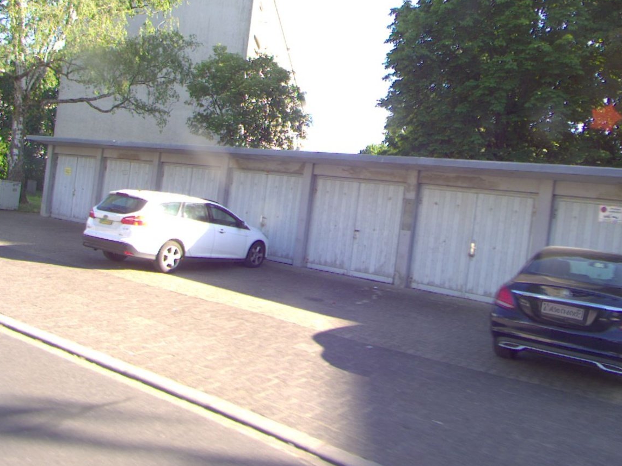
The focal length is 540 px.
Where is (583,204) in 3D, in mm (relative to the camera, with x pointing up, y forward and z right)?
(519, 10131, 5238)

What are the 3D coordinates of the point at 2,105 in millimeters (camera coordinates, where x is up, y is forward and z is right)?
(13787, 61147, -34430)

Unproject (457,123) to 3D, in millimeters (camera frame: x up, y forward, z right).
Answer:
(3883, 19406, 5377)

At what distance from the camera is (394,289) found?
11700 mm

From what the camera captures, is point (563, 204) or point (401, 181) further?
point (401, 181)

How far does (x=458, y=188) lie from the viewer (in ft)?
37.7

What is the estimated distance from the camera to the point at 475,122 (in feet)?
75.0

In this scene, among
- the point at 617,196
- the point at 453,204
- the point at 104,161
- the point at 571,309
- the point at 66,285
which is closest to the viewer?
the point at 571,309

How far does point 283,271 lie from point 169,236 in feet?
10.6

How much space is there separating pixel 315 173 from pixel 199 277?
421cm

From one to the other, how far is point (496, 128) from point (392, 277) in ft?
34.4

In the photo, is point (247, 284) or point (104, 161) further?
point (104, 161)

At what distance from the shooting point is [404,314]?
31.0 ft

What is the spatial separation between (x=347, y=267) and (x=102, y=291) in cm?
620

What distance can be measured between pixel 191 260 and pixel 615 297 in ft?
25.7

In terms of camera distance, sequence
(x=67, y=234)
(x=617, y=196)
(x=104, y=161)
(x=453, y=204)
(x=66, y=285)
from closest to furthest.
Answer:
(x=66, y=285), (x=617, y=196), (x=453, y=204), (x=67, y=234), (x=104, y=161)

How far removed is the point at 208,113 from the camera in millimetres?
26172

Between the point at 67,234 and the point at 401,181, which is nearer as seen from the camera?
the point at 401,181

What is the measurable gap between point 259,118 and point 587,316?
17.4 metres

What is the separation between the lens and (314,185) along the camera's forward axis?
44.3ft

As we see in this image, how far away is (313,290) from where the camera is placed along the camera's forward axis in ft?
35.7

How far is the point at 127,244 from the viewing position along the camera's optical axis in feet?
32.6

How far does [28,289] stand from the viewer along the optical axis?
25.7ft
